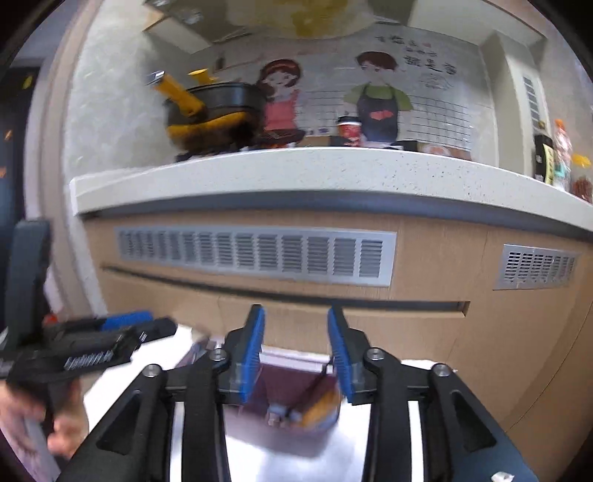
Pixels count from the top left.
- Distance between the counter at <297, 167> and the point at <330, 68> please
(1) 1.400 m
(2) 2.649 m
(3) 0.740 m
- (3)
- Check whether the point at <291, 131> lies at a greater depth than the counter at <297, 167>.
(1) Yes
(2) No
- (1)
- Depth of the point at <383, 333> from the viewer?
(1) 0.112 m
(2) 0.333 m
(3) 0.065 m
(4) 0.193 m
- (2)
